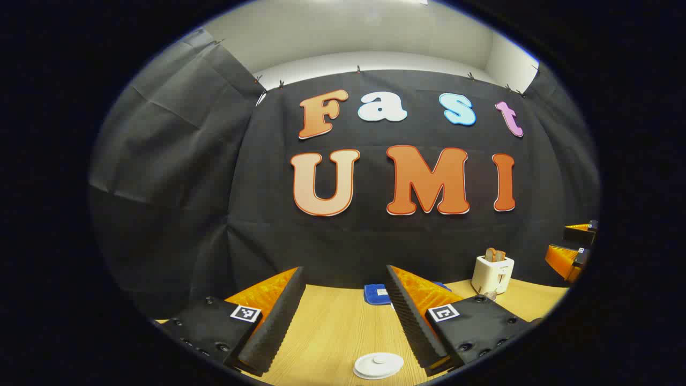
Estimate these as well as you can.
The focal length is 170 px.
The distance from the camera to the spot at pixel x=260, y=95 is 90 centimeters.
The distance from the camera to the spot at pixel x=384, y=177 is 68 centimeters.
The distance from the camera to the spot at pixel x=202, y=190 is 53 centimeters.
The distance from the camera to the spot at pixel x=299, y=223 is 73 centimeters.
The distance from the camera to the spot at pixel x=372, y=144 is 71 centimeters.
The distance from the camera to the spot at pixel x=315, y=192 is 73 centimeters.
